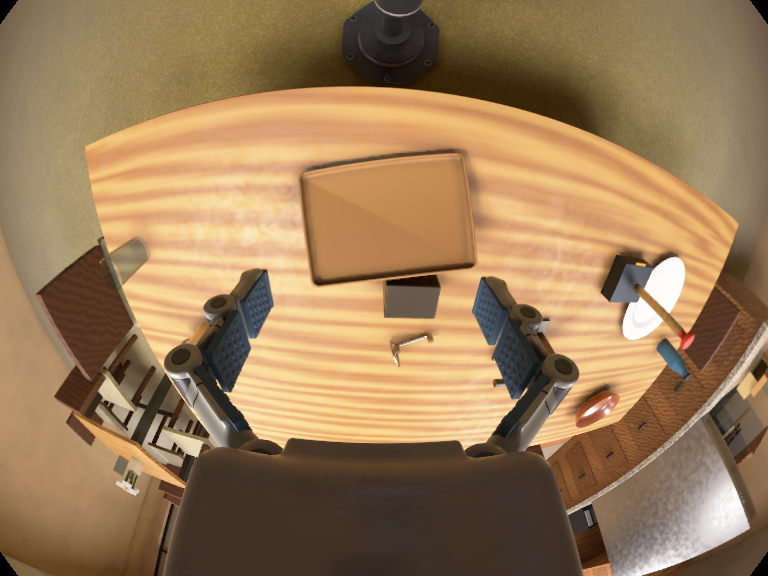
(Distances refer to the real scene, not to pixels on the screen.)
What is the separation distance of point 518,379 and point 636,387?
51.36 inches

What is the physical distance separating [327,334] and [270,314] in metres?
0.121

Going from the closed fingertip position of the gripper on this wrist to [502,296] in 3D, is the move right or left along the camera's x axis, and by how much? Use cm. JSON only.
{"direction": "right", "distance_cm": 5.9}

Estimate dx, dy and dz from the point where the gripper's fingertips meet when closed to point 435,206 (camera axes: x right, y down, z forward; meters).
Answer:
(0.078, -0.116, 0.240)

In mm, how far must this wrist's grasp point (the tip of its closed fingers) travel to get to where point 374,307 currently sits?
378

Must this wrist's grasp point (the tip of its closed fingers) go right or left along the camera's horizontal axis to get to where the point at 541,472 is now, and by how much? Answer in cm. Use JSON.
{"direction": "right", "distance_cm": 3.6}

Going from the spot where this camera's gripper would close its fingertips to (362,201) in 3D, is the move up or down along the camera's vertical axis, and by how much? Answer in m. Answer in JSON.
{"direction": "up", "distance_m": 0.123}

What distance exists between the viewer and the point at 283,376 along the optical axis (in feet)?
2.047

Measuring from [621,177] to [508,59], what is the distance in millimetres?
831

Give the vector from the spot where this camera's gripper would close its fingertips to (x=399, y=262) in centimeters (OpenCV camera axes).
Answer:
(2.7, -3.7, 25.5)

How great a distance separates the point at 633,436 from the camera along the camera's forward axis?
1691 millimetres

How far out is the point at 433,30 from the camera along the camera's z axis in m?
0.713

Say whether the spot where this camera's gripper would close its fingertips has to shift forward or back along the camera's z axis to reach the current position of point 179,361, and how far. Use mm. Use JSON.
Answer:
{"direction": "back", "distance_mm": 66}

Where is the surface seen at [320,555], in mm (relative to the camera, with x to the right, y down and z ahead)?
(-10, 41, 28)

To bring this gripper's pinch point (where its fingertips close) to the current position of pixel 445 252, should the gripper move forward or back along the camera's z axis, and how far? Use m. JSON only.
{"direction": "forward", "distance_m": 0.251}

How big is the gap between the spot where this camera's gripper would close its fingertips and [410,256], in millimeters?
261

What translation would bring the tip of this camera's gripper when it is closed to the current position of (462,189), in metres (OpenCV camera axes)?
(0.117, -0.142, 0.234)

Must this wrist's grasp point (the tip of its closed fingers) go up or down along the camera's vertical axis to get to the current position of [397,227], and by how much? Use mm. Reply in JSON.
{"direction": "up", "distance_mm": 86}

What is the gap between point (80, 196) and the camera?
3.104ft

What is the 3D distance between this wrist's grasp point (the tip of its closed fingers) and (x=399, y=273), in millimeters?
259
